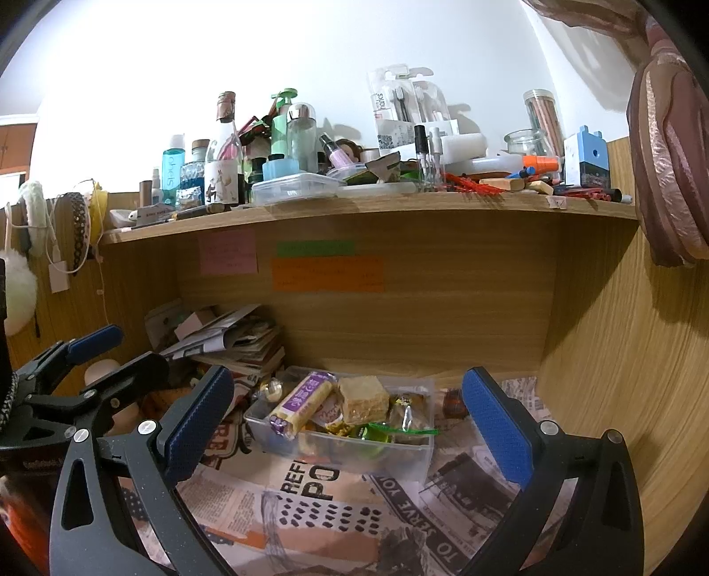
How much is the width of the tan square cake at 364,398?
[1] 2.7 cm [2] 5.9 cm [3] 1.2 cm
[2] 5.9 cm
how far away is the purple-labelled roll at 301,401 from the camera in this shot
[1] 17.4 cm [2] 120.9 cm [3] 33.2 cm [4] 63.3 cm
[3] 33.2 cm
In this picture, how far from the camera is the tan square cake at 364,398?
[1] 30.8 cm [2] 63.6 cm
[1] 30.8 cm
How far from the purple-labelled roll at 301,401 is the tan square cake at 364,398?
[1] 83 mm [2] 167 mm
[1] 83 mm
